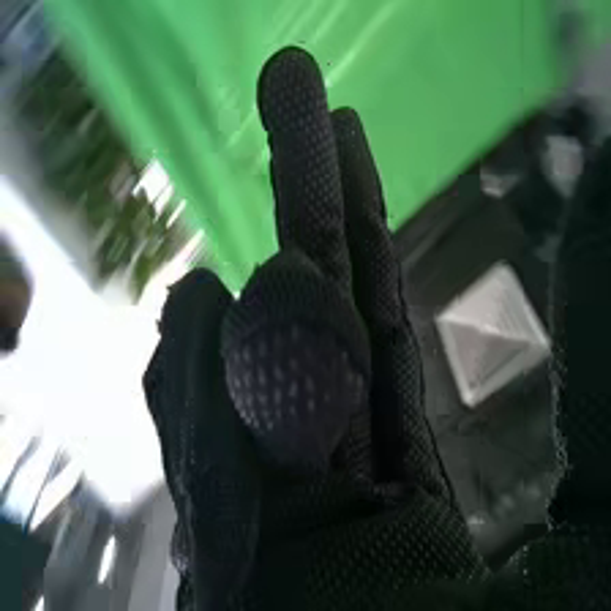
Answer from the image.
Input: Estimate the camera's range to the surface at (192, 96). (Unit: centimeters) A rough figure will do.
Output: 132 centimeters
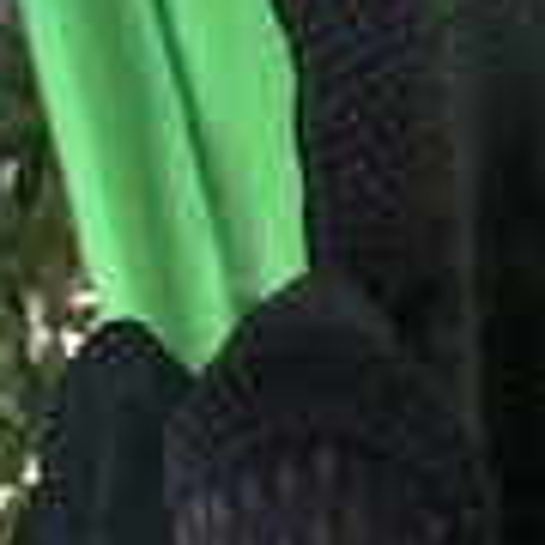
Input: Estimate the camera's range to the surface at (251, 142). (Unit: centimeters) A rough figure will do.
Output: 131 centimeters
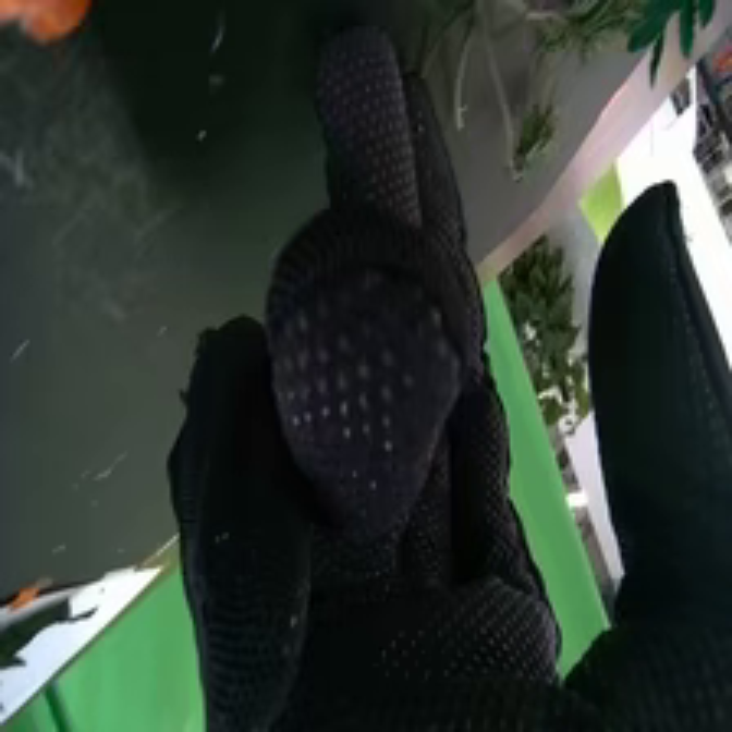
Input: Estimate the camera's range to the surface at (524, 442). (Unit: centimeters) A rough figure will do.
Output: 136 centimeters
